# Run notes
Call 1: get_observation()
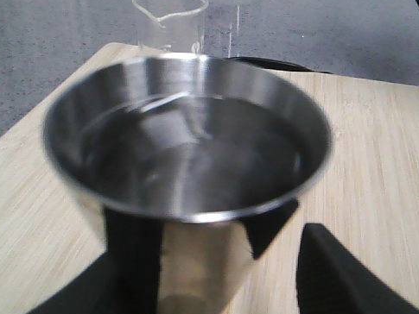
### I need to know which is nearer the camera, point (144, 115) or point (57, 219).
Point (144, 115)

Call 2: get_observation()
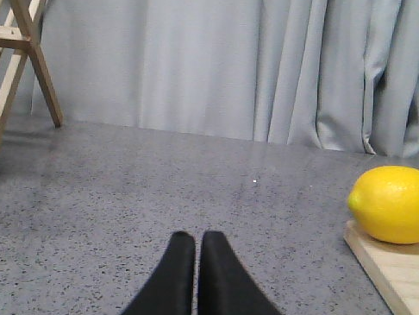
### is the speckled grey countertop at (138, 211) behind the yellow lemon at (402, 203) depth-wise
Yep

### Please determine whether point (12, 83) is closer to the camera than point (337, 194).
Yep

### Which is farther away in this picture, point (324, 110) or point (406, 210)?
Point (324, 110)

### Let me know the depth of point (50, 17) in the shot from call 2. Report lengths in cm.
65.0cm

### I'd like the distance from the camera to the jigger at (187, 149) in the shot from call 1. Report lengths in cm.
10.6cm

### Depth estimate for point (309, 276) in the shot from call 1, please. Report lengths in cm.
10.5cm

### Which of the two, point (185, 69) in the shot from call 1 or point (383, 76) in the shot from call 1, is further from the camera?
Point (383, 76) in the shot from call 1

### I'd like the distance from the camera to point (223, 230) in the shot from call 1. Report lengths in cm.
6.3cm

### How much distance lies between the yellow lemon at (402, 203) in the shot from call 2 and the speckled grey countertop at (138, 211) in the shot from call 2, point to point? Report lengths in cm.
23.1cm

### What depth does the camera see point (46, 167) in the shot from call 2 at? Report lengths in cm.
49.3cm

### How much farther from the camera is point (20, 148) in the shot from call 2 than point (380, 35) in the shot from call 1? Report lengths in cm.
8.0cm

